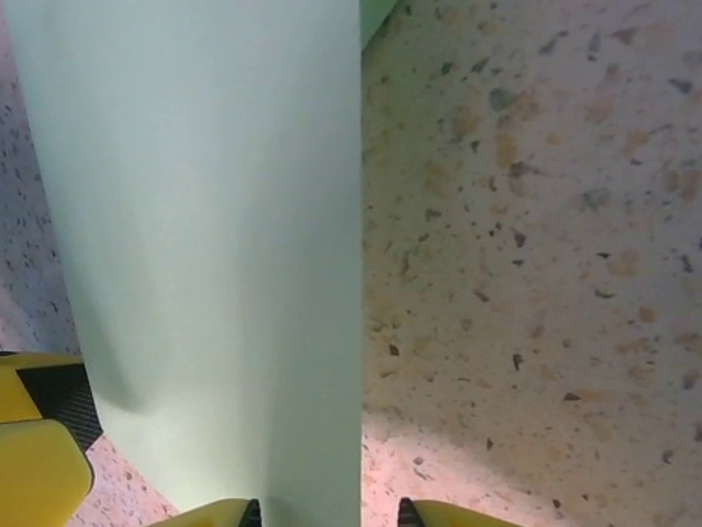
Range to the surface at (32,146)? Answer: Somewhere near 6.1in.
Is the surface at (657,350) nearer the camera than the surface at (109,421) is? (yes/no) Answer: Yes
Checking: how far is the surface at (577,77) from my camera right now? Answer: 2.9in or so.
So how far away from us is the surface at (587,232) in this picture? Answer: Maybe 3.1in.
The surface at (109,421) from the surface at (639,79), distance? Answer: Looks like 5.6in.
